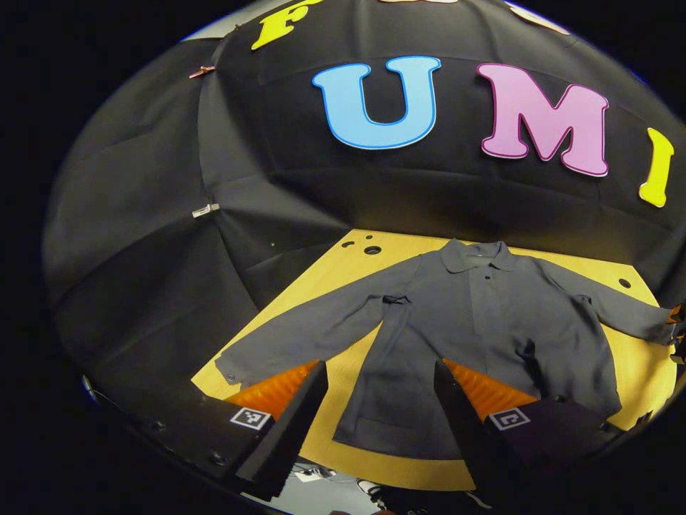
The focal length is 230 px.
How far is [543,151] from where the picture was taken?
0.31 metres

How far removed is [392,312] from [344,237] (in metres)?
0.46

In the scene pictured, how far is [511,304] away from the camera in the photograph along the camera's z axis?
375mm

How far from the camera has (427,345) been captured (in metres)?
0.35

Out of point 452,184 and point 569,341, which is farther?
point 452,184

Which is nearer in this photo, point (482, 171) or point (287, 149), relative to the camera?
point (482, 171)

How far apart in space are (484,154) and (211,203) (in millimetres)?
867

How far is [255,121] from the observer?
0.62 metres

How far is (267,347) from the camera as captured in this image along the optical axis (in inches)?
15.37

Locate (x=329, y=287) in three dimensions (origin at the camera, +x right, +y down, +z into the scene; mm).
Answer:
(-36, 86, 571)

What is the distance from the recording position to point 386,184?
0.62 metres

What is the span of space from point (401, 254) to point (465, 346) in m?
0.39

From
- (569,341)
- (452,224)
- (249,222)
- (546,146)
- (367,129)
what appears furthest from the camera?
(249,222)

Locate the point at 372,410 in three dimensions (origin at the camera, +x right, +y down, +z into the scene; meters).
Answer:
(0.031, 0.251, 0.261)

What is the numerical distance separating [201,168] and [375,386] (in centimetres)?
88.9

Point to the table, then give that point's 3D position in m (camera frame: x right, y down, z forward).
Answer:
[353, 257], at (0.030, 0.001, 0.685)

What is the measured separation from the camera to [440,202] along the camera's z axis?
0.58 metres

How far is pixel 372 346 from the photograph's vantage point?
0.38 metres
